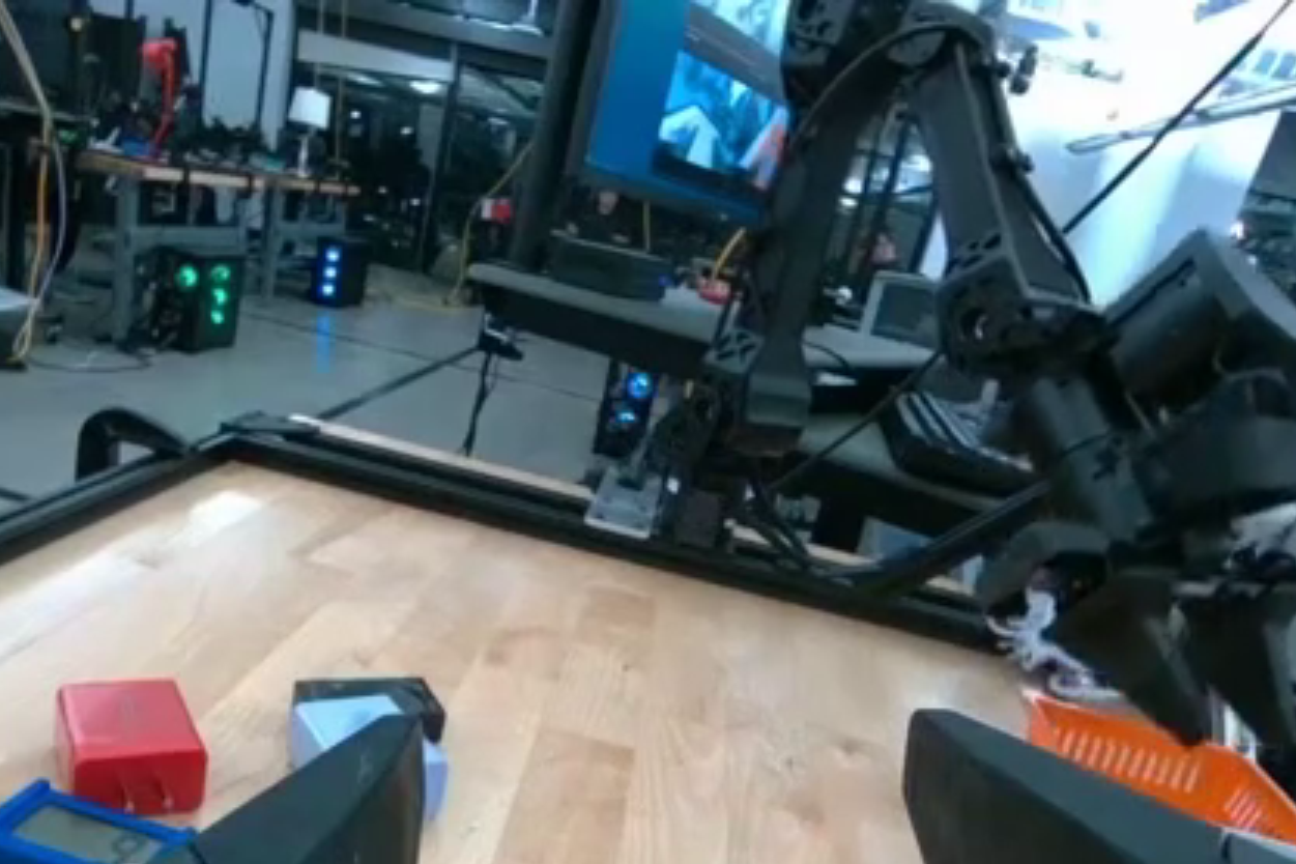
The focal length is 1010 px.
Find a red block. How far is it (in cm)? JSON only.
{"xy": [128, 741], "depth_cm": 36.6}
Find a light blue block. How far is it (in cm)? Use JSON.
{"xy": [315, 719], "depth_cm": 40.8}
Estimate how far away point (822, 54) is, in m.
0.63
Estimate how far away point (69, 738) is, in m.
0.37
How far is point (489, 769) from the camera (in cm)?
45.2
